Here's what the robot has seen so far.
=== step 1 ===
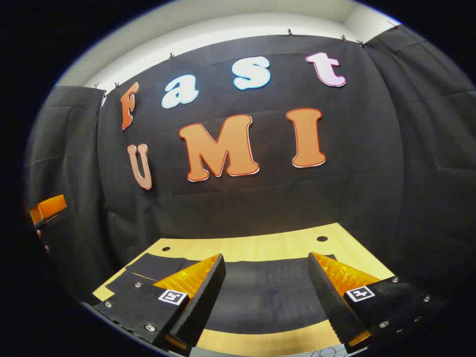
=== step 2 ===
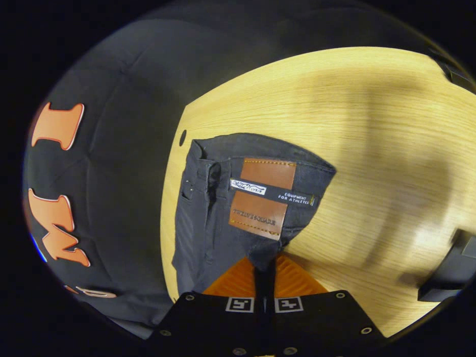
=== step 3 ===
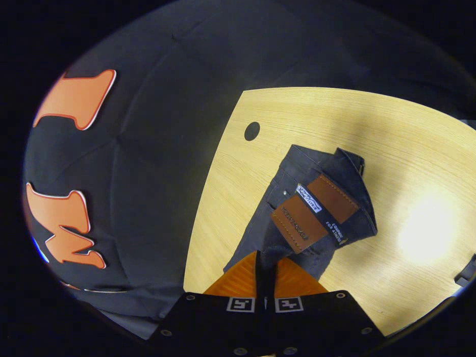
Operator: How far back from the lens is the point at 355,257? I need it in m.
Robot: 0.159 m
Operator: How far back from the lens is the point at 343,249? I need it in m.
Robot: 0.178 m
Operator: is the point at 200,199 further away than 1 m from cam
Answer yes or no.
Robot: no
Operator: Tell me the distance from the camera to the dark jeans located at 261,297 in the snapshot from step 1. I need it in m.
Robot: 0.352 m
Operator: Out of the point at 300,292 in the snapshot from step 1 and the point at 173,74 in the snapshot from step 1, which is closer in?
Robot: the point at 300,292 in the snapshot from step 1
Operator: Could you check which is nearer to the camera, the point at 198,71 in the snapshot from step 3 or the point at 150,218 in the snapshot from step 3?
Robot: the point at 198,71 in the snapshot from step 3
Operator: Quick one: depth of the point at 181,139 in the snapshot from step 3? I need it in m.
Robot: 0.407 m
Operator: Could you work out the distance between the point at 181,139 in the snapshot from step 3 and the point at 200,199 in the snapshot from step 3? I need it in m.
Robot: 0.246 m
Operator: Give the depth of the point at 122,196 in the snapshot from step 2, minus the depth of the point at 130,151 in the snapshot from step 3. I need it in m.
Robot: 0.139 m
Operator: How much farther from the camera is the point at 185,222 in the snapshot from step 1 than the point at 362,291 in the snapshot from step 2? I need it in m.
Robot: 0.819 m
